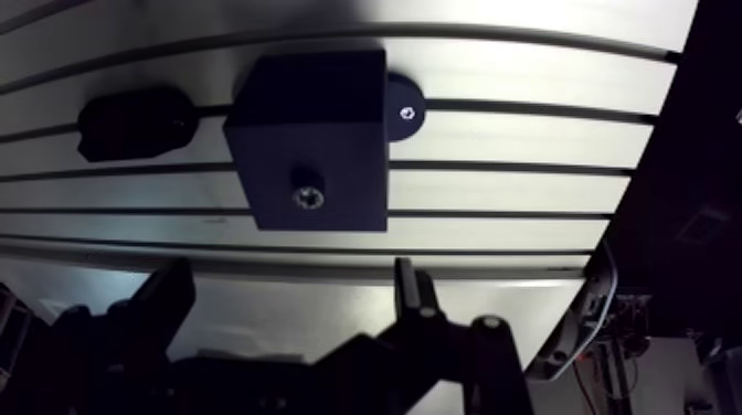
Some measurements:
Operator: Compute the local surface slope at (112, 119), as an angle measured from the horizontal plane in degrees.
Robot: 37
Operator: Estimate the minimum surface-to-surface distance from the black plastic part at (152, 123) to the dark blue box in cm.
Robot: 6
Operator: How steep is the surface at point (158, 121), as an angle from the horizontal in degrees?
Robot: 22
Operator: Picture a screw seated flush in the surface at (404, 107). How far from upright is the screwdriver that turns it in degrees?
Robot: 18
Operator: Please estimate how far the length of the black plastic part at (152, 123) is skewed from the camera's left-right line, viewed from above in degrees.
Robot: 3
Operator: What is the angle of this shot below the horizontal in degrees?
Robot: 42
